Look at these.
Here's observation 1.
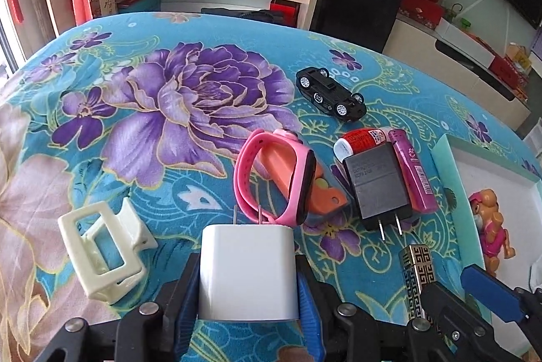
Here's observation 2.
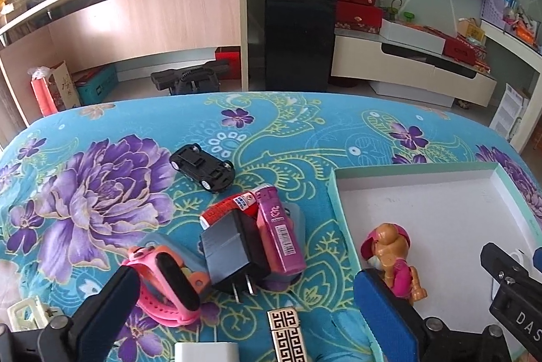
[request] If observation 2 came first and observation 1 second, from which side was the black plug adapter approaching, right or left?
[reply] left
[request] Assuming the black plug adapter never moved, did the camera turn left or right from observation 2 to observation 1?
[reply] left
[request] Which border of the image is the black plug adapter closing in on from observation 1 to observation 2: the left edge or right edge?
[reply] left edge
